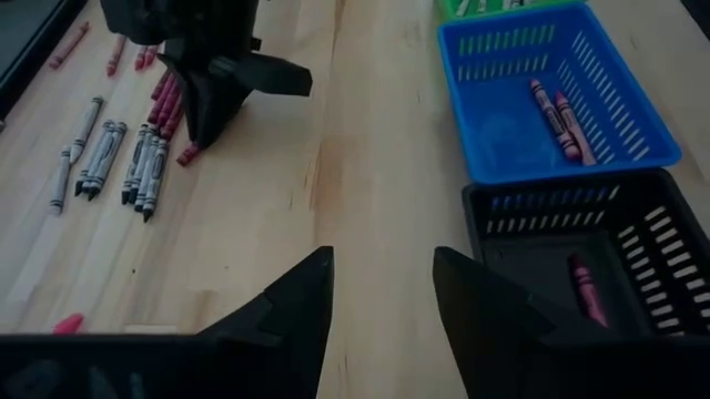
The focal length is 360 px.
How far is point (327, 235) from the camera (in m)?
0.271
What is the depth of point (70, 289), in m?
0.282
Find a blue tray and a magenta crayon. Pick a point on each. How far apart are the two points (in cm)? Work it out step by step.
Blue tray: pixel (546, 44), depth ≈ 29.1 cm
Magenta crayon: pixel (580, 272), depth ≈ 22.6 cm
Offset across the image ≈ 17.4 cm
Depth offset = 29.1 - 22.6 = 6.5 cm
Total distance = sqrt(offset across the image^2 + depth offset^2) = sqrt(17.4^2 + 6.5^2) = 18.6 cm
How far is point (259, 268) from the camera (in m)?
0.266
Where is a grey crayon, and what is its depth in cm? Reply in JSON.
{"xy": [97, 101], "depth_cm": 39.2}
